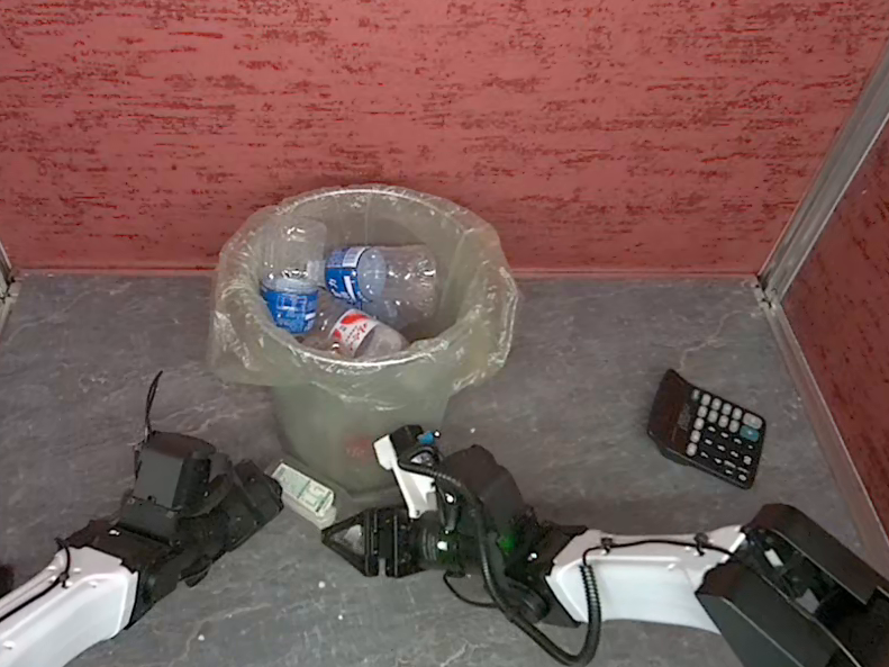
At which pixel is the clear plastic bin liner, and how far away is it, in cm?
(465, 327), 80.1 cm
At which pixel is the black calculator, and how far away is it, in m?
(729, 438), 1.039 m
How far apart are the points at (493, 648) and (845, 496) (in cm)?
51.0
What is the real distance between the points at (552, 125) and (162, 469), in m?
0.681
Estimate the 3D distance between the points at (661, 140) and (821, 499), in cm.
50.0
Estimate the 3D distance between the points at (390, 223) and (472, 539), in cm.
39.0
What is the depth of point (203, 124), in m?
1.061
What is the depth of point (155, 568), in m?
0.653
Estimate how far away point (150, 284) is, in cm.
123.5
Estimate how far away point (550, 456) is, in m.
1.052
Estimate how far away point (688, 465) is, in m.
1.026
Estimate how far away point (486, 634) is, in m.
0.895
